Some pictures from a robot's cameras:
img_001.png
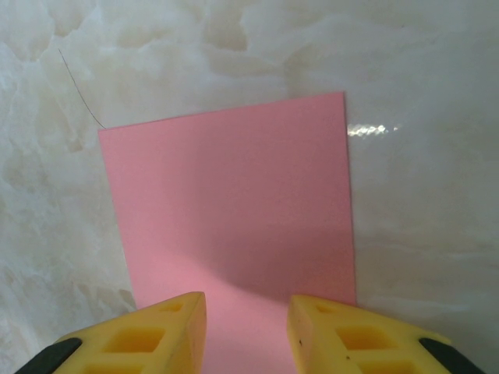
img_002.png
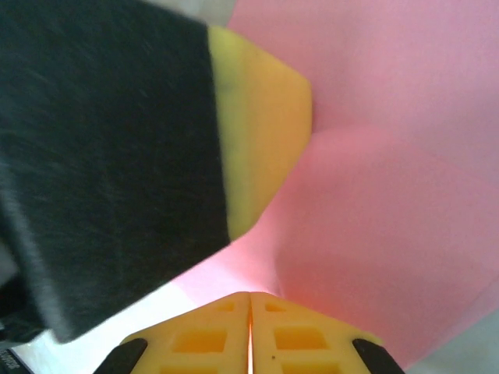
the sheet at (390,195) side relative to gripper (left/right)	Right.
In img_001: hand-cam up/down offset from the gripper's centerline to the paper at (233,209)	2.7 cm up.
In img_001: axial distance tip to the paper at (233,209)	1.2 cm.
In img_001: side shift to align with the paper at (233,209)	0.6 cm left.
